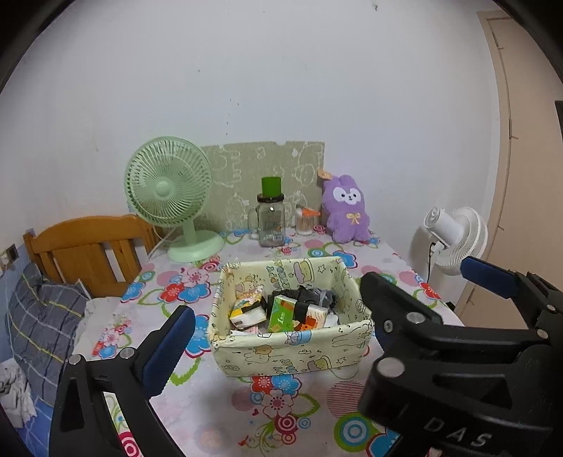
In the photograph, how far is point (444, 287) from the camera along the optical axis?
42.91 inches

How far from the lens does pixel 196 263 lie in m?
0.54

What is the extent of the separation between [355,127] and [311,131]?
0.16 meters

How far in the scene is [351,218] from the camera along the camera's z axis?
603mm

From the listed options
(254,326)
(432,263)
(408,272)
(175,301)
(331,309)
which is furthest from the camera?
(432,263)

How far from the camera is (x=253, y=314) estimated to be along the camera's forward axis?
29.2 cm

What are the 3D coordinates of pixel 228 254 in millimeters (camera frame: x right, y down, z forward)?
(-149, 24, 576)

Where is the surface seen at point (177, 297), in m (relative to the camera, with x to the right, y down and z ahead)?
(-0.227, 0.111, 0.413)

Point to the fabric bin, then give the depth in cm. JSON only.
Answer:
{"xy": [291, 346], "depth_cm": 22.5}

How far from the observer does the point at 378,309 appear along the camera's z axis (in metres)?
0.08

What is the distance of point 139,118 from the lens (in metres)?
0.49

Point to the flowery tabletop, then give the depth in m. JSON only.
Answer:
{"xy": [197, 414], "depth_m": 0.200}

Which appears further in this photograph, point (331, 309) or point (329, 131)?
point (329, 131)

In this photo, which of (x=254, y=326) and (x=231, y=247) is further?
(x=231, y=247)

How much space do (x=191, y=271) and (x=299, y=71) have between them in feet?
2.17

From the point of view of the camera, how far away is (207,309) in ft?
1.27

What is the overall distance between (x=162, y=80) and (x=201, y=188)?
438 millimetres

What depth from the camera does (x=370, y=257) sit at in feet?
1.78

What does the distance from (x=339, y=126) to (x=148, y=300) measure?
72.4 cm

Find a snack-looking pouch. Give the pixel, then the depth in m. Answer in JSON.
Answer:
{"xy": [246, 309], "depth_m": 0.297}
